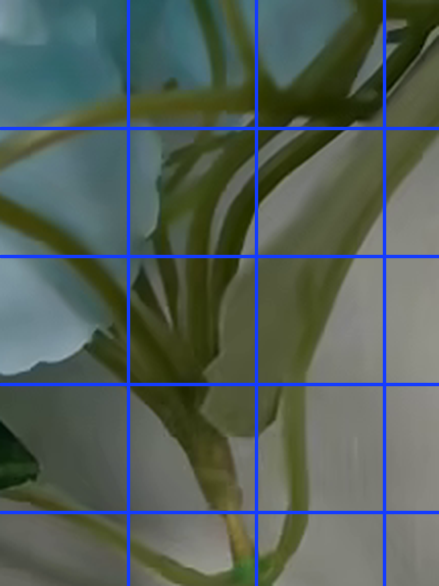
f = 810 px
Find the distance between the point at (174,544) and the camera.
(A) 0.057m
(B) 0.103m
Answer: B
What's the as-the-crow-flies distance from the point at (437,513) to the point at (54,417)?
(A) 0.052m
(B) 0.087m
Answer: A
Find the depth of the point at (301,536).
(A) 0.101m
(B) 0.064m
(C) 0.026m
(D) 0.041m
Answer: A
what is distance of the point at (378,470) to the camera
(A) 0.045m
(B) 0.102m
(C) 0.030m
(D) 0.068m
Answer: B
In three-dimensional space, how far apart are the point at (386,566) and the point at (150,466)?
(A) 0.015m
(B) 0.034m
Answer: B
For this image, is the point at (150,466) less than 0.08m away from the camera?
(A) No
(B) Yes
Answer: A
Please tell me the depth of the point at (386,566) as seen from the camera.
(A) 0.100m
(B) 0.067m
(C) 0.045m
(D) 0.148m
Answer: A
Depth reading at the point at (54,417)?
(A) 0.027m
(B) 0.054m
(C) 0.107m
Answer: C
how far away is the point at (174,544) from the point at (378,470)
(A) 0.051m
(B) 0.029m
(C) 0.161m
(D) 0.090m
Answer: B
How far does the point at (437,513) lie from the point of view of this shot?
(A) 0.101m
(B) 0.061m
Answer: A
